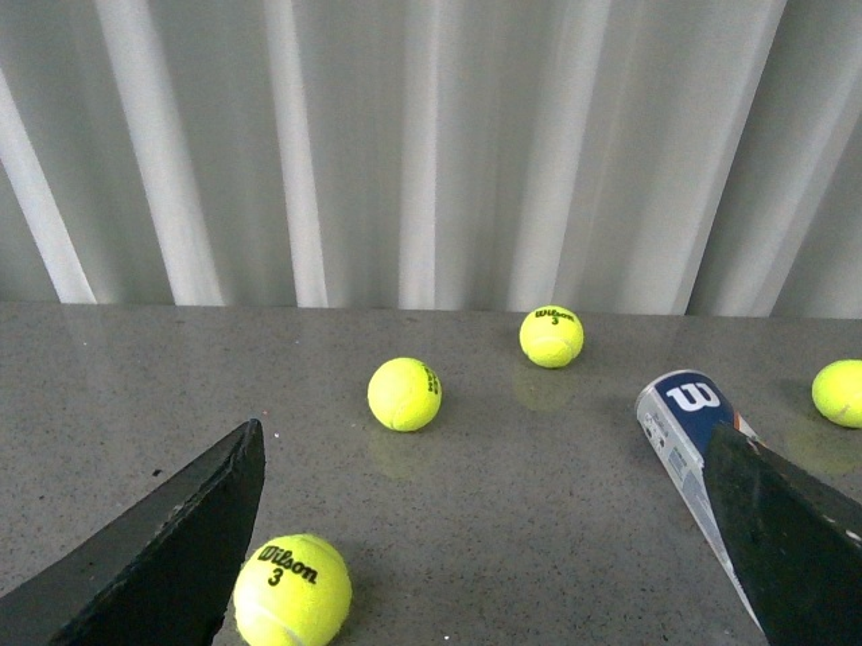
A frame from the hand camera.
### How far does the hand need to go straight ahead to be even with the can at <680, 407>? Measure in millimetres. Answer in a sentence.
The gripper's remaining advance to be level with the can at <680, 407> is 256 millimetres.

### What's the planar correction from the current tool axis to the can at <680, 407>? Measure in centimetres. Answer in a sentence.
To line the gripper up with the can at <680, 407> in its own frame, it should move 18.8 centimetres right and 19.2 centimetres down.

